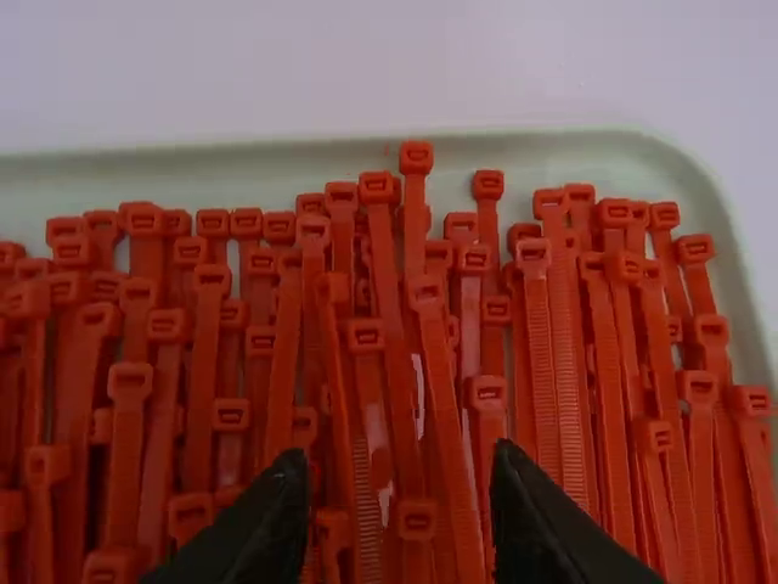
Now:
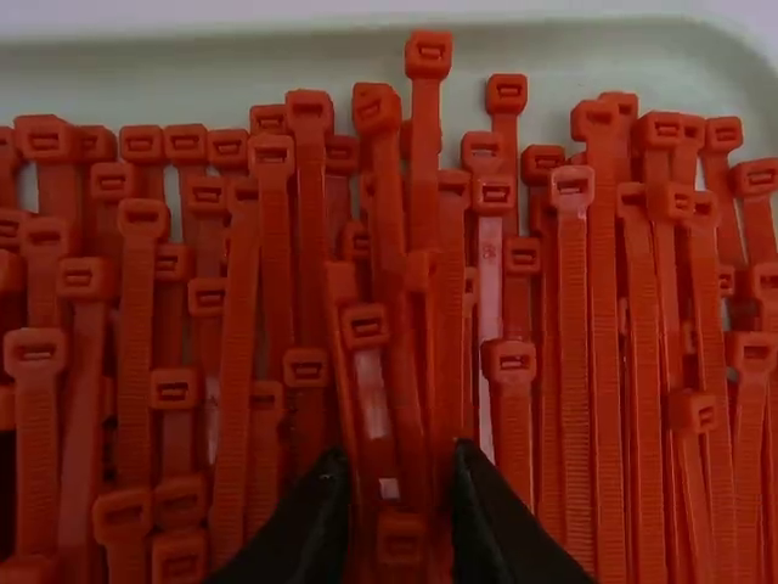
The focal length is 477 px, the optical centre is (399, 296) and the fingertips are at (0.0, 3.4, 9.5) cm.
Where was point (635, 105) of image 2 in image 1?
[592, 193]
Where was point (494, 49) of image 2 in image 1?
[478, 152]
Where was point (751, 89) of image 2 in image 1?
[686, 182]
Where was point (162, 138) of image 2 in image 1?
[228, 218]
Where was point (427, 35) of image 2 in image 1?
[414, 144]
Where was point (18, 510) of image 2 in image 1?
[109, 508]
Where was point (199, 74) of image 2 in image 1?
[258, 171]
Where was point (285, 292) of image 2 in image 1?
[320, 337]
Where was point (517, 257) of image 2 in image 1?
[491, 309]
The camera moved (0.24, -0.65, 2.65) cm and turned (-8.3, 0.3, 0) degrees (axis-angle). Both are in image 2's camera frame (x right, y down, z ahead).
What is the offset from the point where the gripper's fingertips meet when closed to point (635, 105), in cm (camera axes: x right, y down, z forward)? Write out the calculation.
In image 1: (592, 193)
Lens distortion: small
With the camera's turn undone = (592, 193) rotated by (8.3, -0.3, 0) degrees = (597, 118)
Disparity in x = 597 - 635 = -38 px
Pixels from centre = 597 - 399 = 198 px
Depth = (focal length · move right - pixels from centre · move ahead) / disparity = (477 · 0.24 - 198 · 2.65) / (-38) = (114.48 - 524.7) / (-38) = -410.22 / (-38) = 10.8 cm
Right of the camera = (x - centre x) · depth / focal length = (635 - 399) · 10.8 / 477 = 5.3 cm
Down from the camera = (y - centre y) · depth / focal length = (105 - 296) · 10.8 / 477 = -4.3 cm
Offset = (right, down, depth) - fingertips = (5.3, -4.3, 10.8) - (0.0, 3.4, 9.5) = (5.3, -7.7, 1.3) cm
Between the fingers? no
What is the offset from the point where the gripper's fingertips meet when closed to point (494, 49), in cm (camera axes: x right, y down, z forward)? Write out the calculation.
In image 1: (478, 152)
Lens distortion: small
With the camera's turn undone = (478, 152) rotated by (8.3, -0.3, 0) degrees = (480, 73)
Disparity in y = 73 - 49 = 24 px
Pixels from centre = 73 - 296 = -223 px
Depth = (focal length · move down - pixels from centre · move ahead) / disparity = (477 · (-0.65) - (-223) · 2.65) / 24 = (-310.05 - (-590.95)) / 24 = 280.9 / 24 = 11.7 cm
Right of the camera = (x - centre x) · depth / focal length = (494 - 399) · 11.7 / 477 = 2.3 cm
Down from the camera = (y - centre y) · depth / focal length = (49 - 296) · 11.7 / 477 = -6.1 cm
Offset = (right, down, depth) - fingertips = (2.3, -6.1, 11.7) - (0.0, 3.4, 9.5) = (2.3, -9.5, 2.2) cm
Between the fingers? no
